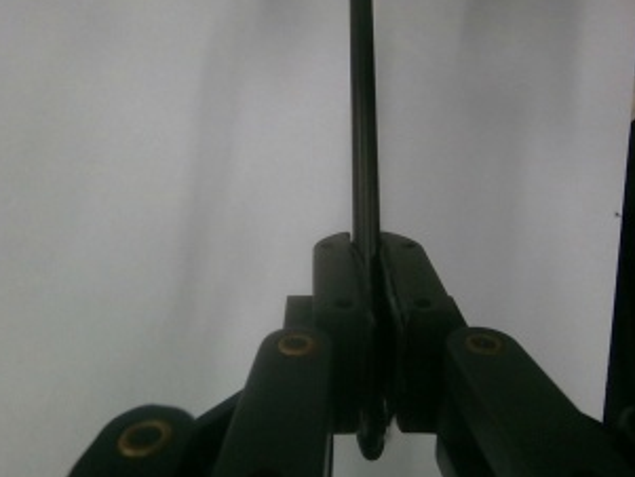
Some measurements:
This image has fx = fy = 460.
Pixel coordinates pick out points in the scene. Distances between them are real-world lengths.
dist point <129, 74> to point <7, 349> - 0.11 metres
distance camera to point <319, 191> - 0.17 metres
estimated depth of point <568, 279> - 0.17 metres
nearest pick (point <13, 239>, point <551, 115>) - point <13, 239>
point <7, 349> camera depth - 0.14 metres
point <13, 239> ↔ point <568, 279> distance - 0.20 metres
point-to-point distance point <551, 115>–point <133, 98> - 0.17 metres
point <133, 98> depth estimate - 0.17 metres
